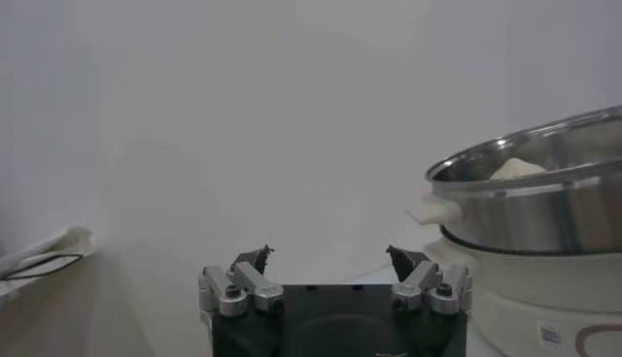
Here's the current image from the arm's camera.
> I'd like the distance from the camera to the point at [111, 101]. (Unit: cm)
59.6 cm
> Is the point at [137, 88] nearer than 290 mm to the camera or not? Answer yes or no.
no
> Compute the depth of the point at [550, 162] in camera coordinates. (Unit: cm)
44.8 cm
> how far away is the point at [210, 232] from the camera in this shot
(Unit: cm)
64.7 cm
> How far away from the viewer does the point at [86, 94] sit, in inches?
23.3 in
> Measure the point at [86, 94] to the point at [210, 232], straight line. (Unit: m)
0.346 m
